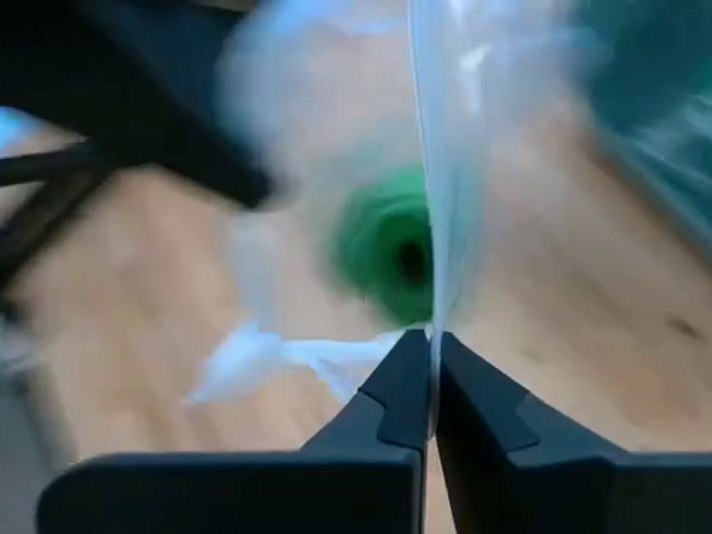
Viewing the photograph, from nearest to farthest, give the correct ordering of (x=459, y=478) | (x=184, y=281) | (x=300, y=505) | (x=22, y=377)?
(x=300, y=505), (x=459, y=478), (x=184, y=281), (x=22, y=377)

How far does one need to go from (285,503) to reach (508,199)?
36.5 centimetres

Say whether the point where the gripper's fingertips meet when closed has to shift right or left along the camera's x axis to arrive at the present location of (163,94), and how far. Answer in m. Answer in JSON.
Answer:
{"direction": "left", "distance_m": 0.061}

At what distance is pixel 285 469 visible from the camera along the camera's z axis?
0.04m

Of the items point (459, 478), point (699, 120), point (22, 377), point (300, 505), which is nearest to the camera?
point (300, 505)

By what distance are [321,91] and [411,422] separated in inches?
17.55

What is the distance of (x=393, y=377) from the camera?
79 mm

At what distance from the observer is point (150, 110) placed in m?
0.12

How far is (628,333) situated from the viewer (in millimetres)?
317

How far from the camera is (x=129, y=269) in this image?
518 mm

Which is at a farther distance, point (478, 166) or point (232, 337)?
point (232, 337)

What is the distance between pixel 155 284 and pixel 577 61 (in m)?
0.44

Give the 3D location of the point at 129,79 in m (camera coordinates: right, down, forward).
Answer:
(-0.052, -0.043, 0.112)

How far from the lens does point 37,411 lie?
0.53 m

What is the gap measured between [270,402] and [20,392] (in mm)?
324

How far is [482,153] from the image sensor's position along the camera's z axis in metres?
0.39

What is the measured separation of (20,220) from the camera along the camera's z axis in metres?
0.58

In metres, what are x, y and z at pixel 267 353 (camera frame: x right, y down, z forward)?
(-0.077, 0.077, 0.430)

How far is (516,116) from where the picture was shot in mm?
381

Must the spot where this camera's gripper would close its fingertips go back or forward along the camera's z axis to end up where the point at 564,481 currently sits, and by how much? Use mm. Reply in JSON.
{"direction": "back", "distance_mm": 67}

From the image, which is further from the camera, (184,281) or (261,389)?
(184,281)

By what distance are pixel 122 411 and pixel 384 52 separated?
0.43 m

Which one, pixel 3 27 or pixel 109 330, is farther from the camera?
pixel 109 330

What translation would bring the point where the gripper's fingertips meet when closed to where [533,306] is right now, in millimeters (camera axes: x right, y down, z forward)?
(114, 10, 238)

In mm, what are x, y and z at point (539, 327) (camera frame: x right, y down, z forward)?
(134, 44, 341)

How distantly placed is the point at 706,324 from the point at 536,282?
0.368 feet

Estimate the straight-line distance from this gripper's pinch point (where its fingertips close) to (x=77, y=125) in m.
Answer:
0.10
